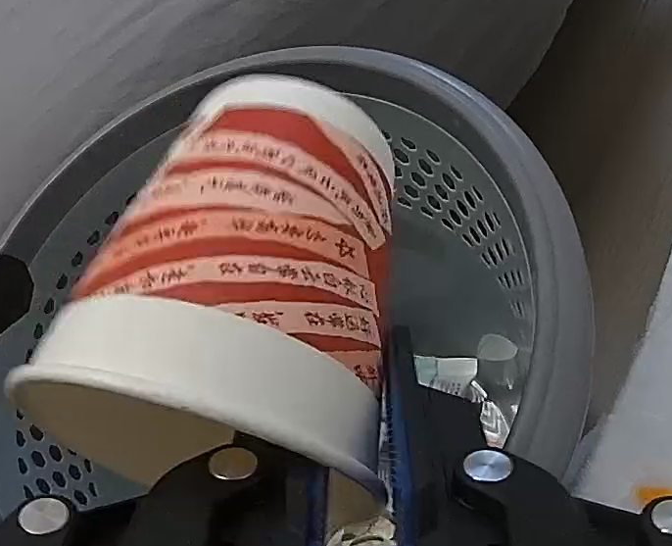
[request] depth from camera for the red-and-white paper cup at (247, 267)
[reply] 9.4 cm
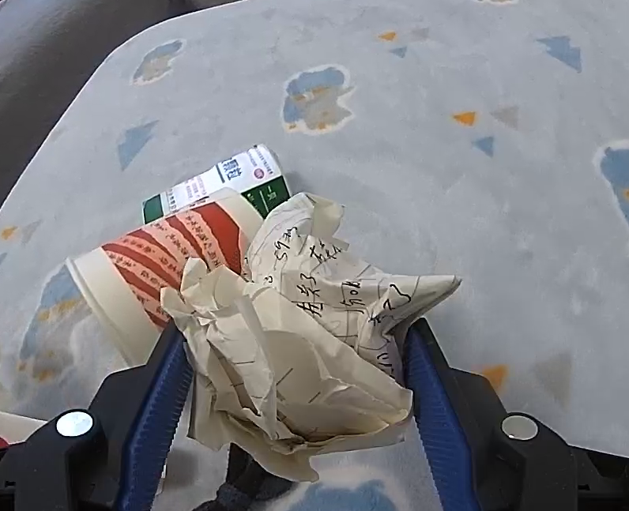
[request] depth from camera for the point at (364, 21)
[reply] 40.2 cm
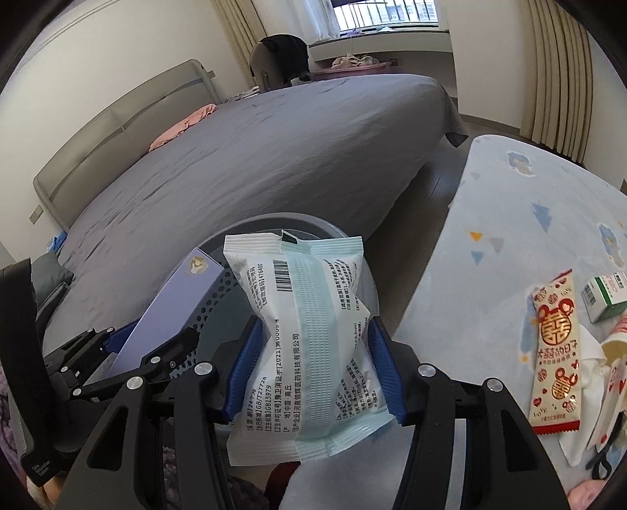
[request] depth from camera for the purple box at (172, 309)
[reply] 15.2 cm
